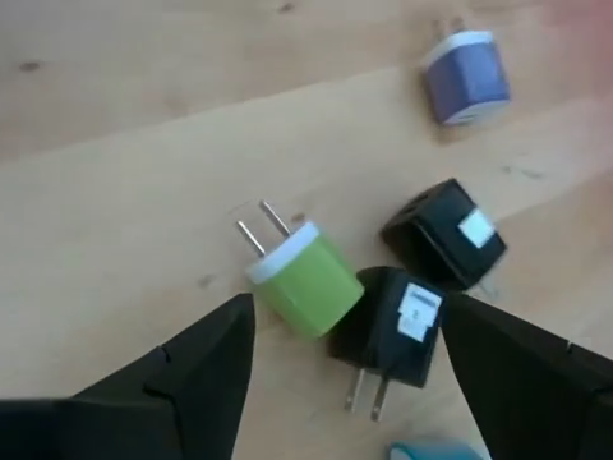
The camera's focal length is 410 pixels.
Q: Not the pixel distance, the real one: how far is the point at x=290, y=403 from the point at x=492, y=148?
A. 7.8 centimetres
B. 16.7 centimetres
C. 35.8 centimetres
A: B
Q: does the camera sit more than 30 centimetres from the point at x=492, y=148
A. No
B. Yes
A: A
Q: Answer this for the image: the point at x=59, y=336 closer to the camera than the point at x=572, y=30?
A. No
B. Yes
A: B
